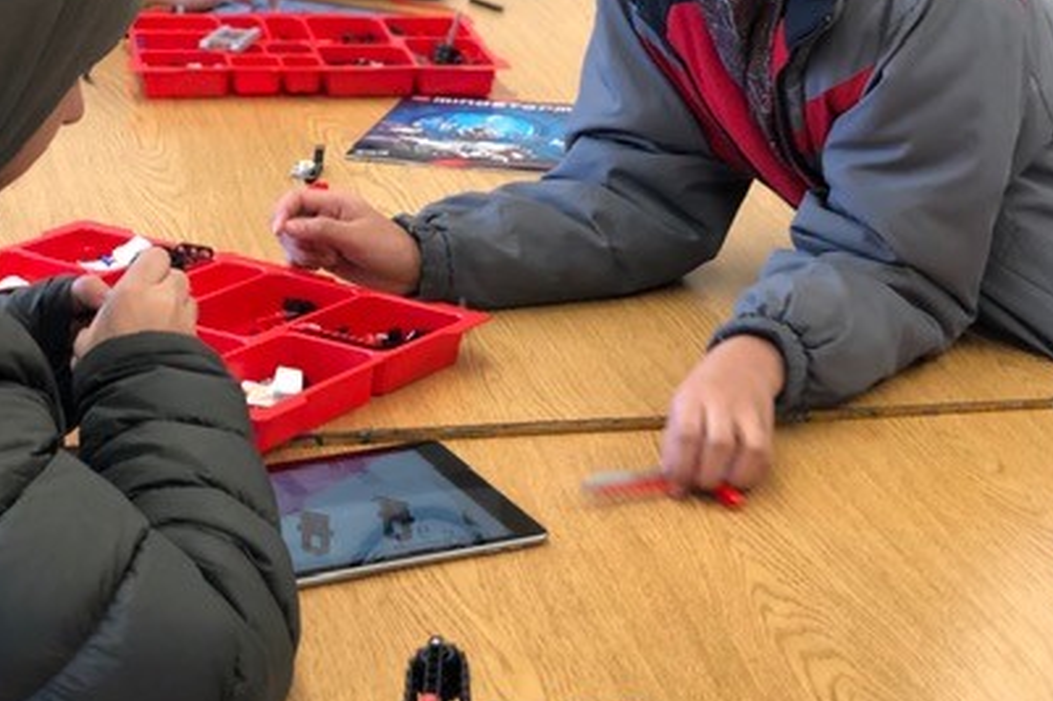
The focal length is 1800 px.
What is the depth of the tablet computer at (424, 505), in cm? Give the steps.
Edges: (293, 572), (543, 526)
Physical size ~ 17.4 cm
Size in pixels = sqrt((543 - 293)**2 + (572 - 526)**2) = 254 px
Depth = focal length * physical size / size in pixels = 1800 * 17.4 / 254 = 123.3 cm
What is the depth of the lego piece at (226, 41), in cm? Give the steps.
Edges: (201, 37), (257, 41)
Physical size ~ 7.1 cm
Size in pixels = sqrt((257 - 201)**2 + (41 - 37)**2) = 56 px
Depth = focal length * physical size / size in pixels = 1800 * 7.1 / 56 = 228.2 cm
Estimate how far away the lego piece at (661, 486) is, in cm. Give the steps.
Edges: (585, 481), (744, 493)
Physical size ~ 11.4 cm
Size in pixels = sqrt((744 - 585)**2 + (493 - 481)**2) = 159 px
Depth = focal length * physical size / size in pixels = 1800 * 11.4 / 159 = 129.1 cm
